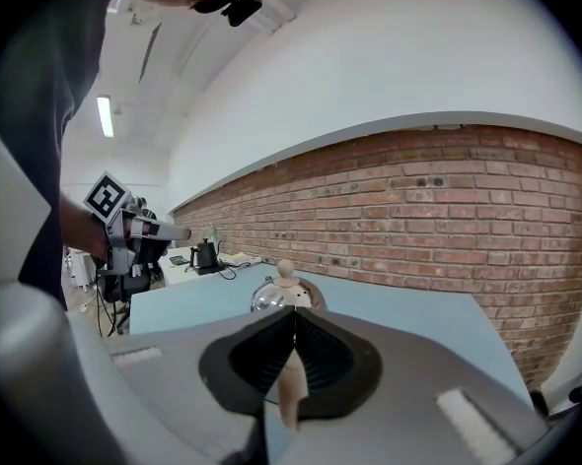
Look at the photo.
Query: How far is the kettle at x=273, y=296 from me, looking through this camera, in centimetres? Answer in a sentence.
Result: Along the camera's viewing axis, the kettle at x=273, y=296 is 17.7 centimetres out.
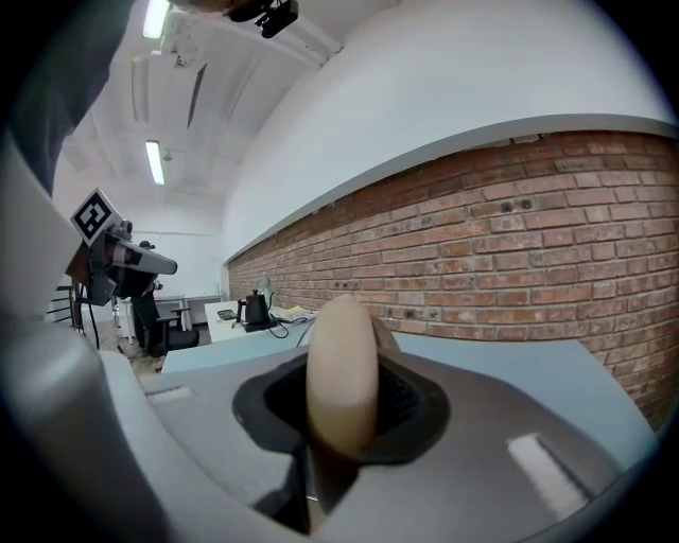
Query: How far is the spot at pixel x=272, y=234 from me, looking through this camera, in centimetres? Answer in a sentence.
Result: Along the camera's viewing axis, the spot at pixel x=272, y=234 is 141.6 centimetres out.
